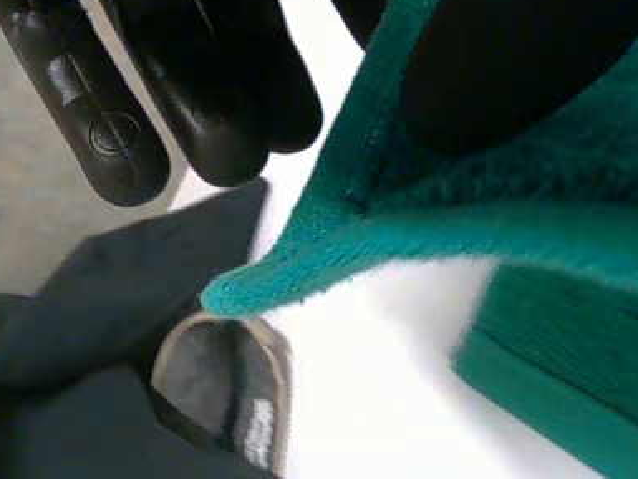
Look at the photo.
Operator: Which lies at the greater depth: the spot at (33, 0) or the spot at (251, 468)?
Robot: the spot at (251, 468)
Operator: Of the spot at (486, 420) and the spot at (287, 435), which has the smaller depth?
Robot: the spot at (486, 420)
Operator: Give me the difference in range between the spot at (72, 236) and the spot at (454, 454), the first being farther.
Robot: 377 mm
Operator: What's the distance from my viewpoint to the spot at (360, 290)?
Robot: 287 mm
